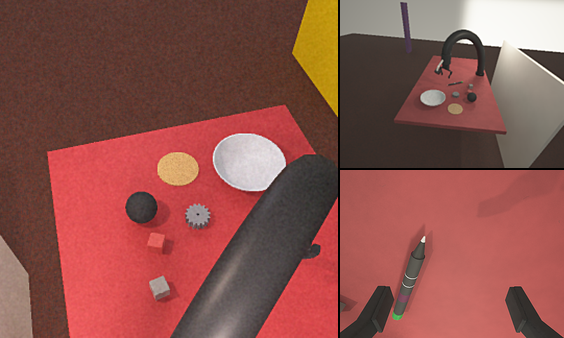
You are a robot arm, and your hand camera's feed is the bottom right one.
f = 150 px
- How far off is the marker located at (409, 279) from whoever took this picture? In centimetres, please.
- 17.0 centimetres
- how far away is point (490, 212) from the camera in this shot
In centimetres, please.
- 13.9 centimetres
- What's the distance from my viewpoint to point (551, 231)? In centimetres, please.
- 14.9 centimetres
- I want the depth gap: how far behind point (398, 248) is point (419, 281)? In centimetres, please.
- 2.9 centimetres
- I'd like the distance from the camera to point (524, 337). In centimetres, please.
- 27.6 centimetres
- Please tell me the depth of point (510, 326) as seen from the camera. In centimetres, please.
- 25.3 centimetres
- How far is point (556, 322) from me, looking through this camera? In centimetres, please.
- 24.6 centimetres
